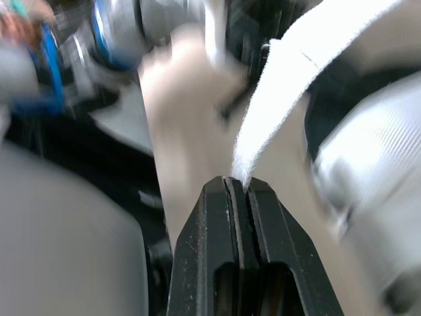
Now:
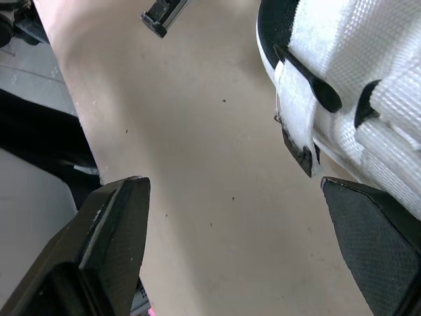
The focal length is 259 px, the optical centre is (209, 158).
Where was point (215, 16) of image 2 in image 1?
hidden
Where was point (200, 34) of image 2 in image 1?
hidden
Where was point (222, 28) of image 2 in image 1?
hidden
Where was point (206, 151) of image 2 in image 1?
hidden
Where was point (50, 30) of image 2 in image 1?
[147, 102]
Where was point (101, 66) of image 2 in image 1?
[179, 137]
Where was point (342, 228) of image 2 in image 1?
on the gripper
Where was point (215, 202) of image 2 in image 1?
hidden
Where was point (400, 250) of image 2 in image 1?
on the gripper
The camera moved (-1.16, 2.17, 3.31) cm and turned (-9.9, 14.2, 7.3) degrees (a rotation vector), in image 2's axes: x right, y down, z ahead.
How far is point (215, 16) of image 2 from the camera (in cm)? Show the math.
Same point in image 1: hidden, so can't triangulate
Estimated depth ≈ 17.9 cm
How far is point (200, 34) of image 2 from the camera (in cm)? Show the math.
Same point in image 1: hidden, so can't triangulate
Estimated depth ≈ 18.4 cm
